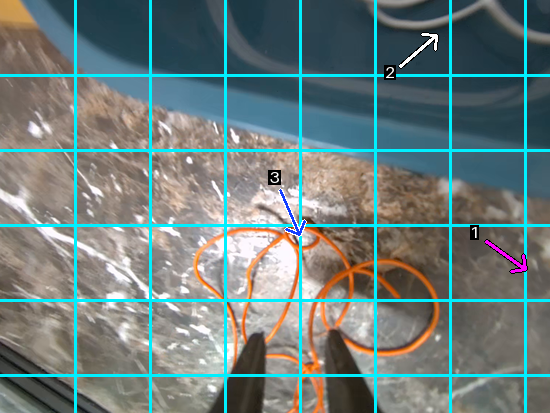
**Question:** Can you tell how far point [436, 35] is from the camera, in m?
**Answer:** about 0.075 m

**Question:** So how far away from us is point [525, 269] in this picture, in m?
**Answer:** about 0.084 m

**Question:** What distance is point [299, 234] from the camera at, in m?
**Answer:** about 0.117 m

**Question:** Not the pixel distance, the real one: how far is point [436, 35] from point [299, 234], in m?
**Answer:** about 0.087 m

